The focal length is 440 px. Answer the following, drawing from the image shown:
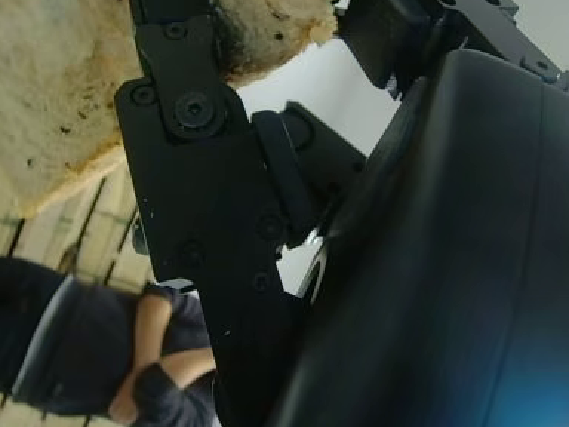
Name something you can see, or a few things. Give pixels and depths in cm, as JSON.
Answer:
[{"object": "person", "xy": [28, 352], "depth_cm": 129.0}]

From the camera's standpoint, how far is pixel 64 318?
1.345 metres

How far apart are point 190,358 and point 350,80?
2.515 meters

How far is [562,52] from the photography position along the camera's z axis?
2.310 metres

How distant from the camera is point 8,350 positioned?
4.191 ft

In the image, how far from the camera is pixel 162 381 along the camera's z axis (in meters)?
1.299

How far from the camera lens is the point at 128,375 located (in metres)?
1.379

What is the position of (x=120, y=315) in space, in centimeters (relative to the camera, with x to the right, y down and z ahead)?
(-49.6, 30.3, 144.2)

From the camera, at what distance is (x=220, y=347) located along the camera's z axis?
0.238ft

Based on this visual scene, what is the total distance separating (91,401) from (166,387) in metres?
0.228

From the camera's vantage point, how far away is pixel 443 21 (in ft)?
0.293

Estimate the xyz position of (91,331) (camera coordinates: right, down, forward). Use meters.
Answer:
(-0.552, 0.331, 1.368)

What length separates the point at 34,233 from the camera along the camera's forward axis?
111.08 inches
